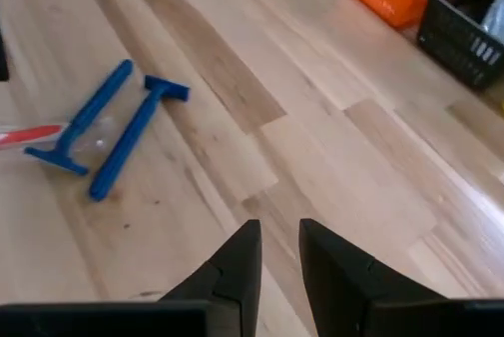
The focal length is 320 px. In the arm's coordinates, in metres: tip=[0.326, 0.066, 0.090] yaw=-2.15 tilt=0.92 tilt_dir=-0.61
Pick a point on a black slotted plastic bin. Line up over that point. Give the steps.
Black slotted plastic bin: at (454, 40)
Going straight down, the gripper lands at: (263, 294)
Error right in the image ≈ 0.180 m
Error up in the image ≈ 0.225 m
Image right, in the arm's axes = (cos(yaw), sin(yaw)) = (cos(-2.15), sin(-2.15)) = (-0.547, -0.837)
Image up, in the arm's axes = (-sin(yaw), cos(yaw)) = (0.837, -0.547)
Move = error right × image right + error up × image up = 0.180 × (-0.547, -0.837) + 0.225 × (0.837, -0.547) = (0.090, -0.274) m
Goal = tip + move = (0.326, 0.066) + (0.090, -0.274) = (0.416, -0.208) m
Length of the move = √(0.090² + (-0.274)²) = 0.288 m
Lined up to begin with (within 0.02 m)? 0.288 ≥ 0.02, so no
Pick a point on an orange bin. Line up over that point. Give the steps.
Orange bin: at (399, 9)
Going straight down, the gripper lands at: (263, 294)
Error right in the image ≈ 0.143 m
Error up in the image ≈ 0.282 m
Image right, in the arm's axes = (cos(yaw), sin(yaw)) = (cos(-2.15), sin(-2.15)) = (-0.547, -0.837)
Image up, in the arm's axes = (-sin(yaw), cos(yaw)) = (0.837, -0.547)
Move = error right × image right + error up × image up = 0.143 × (-0.547, -0.837) + 0.282 × (0.837, -0.547) = (0.158, -0.274) m
Goal = tip + move = (0.326, 0.066) + (0.158, -0.274) = (0.484, -0.208) m
Length of the move = √(0.158² + (-0.274)²) = 0.316 m
Lined up to begin with (within 0.02 m)? 0.316 ≥ 0.02, so no
